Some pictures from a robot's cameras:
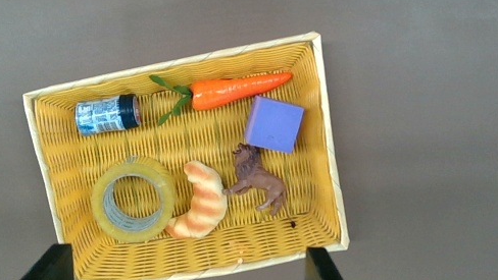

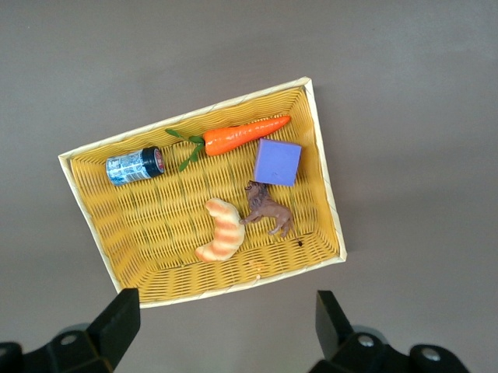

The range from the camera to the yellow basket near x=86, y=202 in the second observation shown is 470 mm.
